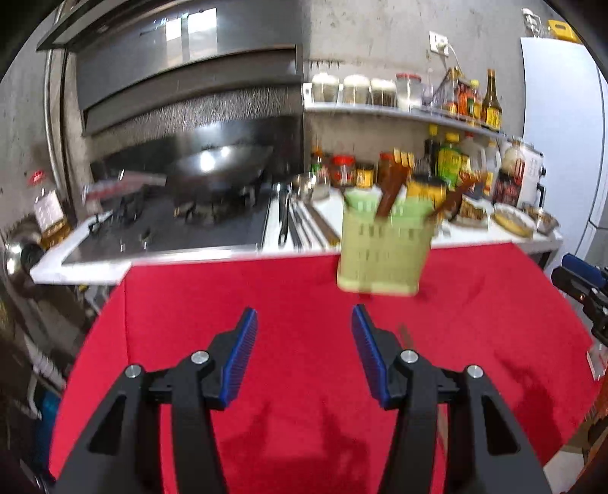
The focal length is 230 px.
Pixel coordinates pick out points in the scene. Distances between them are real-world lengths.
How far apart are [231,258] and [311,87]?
0.537 m

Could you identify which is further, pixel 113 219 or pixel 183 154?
pixel 183 154

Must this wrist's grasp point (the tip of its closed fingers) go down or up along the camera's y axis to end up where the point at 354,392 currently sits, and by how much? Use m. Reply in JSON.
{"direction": "down", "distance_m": 0.121}

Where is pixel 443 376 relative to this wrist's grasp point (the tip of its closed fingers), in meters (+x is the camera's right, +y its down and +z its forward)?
(0.048, 0.007, -0.068)

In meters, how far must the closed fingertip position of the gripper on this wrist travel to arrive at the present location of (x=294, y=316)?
0.205

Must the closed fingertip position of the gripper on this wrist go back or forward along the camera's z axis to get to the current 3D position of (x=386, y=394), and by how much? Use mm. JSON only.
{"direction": "back", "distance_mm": 73}

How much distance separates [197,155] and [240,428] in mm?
759

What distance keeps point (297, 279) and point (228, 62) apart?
697 mm

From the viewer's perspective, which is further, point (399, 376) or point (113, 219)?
point (113, 219)

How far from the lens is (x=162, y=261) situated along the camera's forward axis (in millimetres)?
446

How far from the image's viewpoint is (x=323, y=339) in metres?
0.295

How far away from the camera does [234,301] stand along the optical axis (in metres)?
0.354

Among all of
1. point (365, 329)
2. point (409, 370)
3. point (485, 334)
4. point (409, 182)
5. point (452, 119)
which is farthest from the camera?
point (452, 119)

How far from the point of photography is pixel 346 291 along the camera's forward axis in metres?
0.369

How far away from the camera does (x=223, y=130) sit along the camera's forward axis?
0.682 meters

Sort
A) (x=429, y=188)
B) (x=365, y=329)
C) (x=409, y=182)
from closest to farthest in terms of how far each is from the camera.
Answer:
(x=365, y=329) → (x=429, y=188) → (x=409, y=182)

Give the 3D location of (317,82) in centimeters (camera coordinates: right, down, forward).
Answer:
(4.0, -49.6, 53.4)

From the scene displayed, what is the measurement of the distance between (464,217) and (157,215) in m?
0.932

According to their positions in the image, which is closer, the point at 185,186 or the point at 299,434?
the point at 299,434

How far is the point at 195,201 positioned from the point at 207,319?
1.078 ft

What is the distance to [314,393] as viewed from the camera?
23.2 centimetres

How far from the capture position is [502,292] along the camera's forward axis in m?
0.330

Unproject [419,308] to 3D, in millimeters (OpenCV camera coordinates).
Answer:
(182, 82, 328)

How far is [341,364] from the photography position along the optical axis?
0.859 ft

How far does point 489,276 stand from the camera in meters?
0.371

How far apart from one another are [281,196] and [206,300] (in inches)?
17.19

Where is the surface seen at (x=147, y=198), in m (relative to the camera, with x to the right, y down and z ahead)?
(-0.640, -0.234, 0.787)
